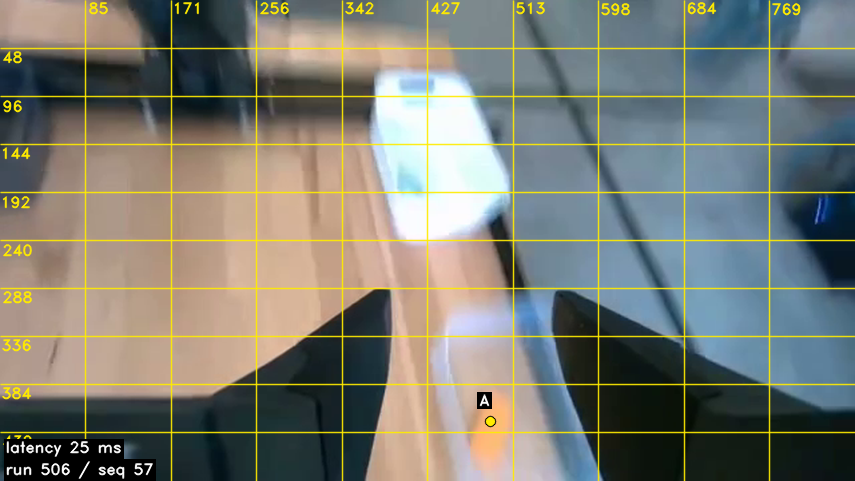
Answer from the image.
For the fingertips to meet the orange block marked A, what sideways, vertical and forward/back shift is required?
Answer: Should be 0.058 m to the right, 0.290 m down and 0.272 m forward.
